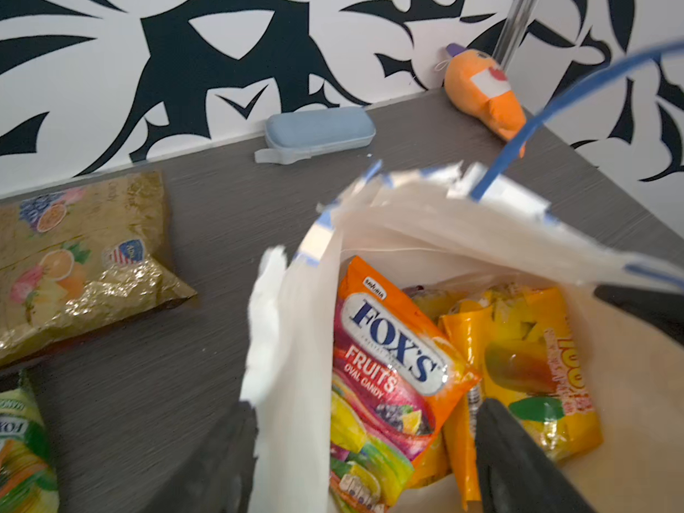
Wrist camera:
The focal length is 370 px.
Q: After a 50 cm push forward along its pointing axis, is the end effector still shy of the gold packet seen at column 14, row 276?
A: No
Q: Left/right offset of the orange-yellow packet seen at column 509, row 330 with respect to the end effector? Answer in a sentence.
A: Centering the tool tip on the orange-yellow packet seen at column 509, row 330 calls for a sideways translation of 12.3 cm right.
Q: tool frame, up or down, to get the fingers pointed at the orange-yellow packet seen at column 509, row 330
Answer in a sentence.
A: In the gripper's frame, the vertical direction toward the orange-yellow packet seen at column 509, row 330 is down.
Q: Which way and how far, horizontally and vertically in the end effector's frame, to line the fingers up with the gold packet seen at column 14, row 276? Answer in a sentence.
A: To center the gold packet seen at column 14, row 276 on the tool axis, the gripper moves 32.5 cm left and 12.0 cm down.
